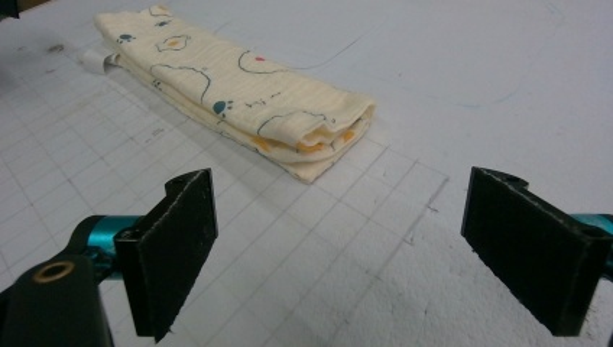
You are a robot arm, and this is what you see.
**Which object, the spot at pixel x=256, y=187 or the spot at pixel x=580, y=62, has more distance to the camera?**
Of the spot at pixel x=256, y=187 and the spot at pixel x=580, y=62, the more distant from the viewpoint is the spot at pixel x=580, y=62.

**i need the depth for the spot at pixel x=41, y=60**
Looking through the camera, the spot at pixel x=41, y=60 is about 0.337 m away.

**What's the camera's distance to the spot at pixel x=444, y=73?**
The camera sees the spot at pixel x=444, y=73 at a depth of 0.233 m.

**Which of these is closer to the viewer: the spot at pixel x=529, y=91 or the spot at pixel x=327, y=242?**
Between the spot at pixel x=529, y=91 and the spot at pixel x=327, y=242, the one more in the foreground is the spot at pixel x=327, y=242.

